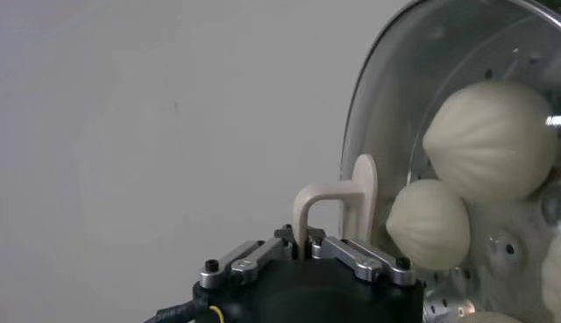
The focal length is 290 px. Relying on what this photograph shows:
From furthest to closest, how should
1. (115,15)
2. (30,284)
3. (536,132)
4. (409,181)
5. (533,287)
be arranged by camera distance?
(30,284), (115,15), (409,181), (533,287), (536,132)

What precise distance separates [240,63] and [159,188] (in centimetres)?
24.6

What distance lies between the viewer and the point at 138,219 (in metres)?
0.485

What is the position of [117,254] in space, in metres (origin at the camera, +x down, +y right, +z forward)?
(0.153, -0.284, 0.488)

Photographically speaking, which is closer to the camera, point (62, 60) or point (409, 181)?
point (409, 181)

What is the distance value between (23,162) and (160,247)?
10.25 inches

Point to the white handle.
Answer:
(337,197)

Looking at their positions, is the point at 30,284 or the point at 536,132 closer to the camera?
the point at 536,132

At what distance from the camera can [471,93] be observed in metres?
0.173

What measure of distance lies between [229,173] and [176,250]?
0.533 feet

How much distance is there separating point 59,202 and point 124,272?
15.9 cm

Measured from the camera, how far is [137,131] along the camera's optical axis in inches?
18.56

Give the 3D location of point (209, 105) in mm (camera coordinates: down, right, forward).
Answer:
(-95, -120, 471)

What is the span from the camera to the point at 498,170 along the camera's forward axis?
0.162 meters

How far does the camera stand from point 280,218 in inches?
19.61

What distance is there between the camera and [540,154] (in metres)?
0.155

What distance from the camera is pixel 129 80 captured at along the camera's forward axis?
0.463 meters

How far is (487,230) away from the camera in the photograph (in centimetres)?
20.8
